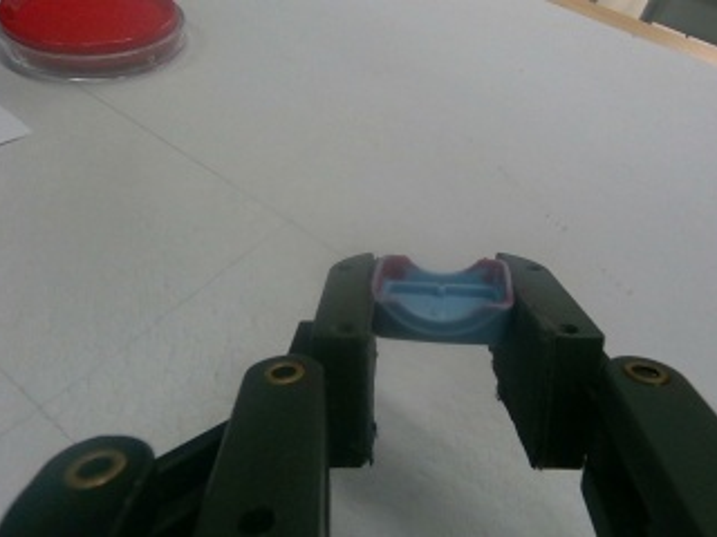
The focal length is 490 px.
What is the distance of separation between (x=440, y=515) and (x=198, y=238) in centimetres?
11.6

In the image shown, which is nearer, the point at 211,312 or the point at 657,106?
the point at 211,312

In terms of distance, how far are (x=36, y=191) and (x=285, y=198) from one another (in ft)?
0.282

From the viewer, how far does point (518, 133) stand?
231 millimetres

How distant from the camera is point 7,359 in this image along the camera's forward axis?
13.7 cm

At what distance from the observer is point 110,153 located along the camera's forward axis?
0.638 ft

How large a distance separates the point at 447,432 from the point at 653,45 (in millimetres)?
318

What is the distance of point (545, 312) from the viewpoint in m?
0.076

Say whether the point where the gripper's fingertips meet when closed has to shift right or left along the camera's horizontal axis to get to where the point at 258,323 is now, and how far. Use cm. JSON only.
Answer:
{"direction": "left", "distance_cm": 4.6}

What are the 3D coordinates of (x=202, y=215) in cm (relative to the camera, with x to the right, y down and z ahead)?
(-5.5, -1.9, 17.7)

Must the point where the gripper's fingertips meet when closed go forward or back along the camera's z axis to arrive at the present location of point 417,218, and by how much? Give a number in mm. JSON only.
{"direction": "forward", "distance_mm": 75}

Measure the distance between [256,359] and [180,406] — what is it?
0.076ft

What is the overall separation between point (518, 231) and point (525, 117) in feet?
0.278

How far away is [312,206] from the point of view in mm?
185

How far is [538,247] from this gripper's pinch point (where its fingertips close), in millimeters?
89

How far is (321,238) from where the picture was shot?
17.5 cm

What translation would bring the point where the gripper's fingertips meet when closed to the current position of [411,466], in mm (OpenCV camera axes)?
(-3, 45, 14)

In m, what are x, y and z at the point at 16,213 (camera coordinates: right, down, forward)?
(-0.114, -0.018, 0.171)

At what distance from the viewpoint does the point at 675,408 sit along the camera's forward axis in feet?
0.193

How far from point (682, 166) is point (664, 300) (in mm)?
96

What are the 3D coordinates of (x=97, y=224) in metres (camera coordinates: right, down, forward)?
(-0.088, -0.015, 0.170)

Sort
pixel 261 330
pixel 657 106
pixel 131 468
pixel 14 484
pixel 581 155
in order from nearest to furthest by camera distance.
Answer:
pixel 131 468 < pixel 14 484 < pixel 261 330 < pixel 581 155 < pixel 657 106

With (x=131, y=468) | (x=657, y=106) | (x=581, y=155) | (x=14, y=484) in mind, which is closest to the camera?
(x=131, y=468)

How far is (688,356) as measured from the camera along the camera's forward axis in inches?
6.09

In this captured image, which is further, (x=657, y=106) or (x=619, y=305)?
(x=657, y=106)

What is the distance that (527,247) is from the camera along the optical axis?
0.597ft

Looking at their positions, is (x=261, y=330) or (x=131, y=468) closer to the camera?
(x=131, y=468)
